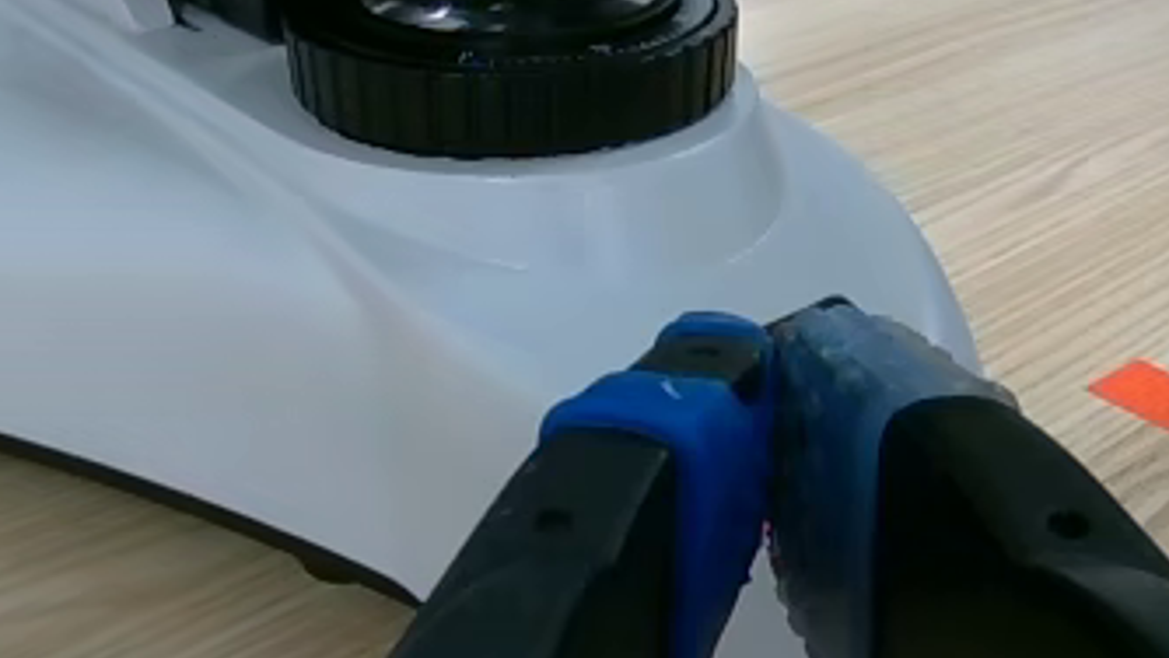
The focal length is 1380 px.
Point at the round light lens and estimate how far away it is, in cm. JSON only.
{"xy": [509, 50], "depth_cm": 17.7}
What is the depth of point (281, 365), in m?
0.188
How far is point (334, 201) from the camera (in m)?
0.181
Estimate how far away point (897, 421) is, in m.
0.124
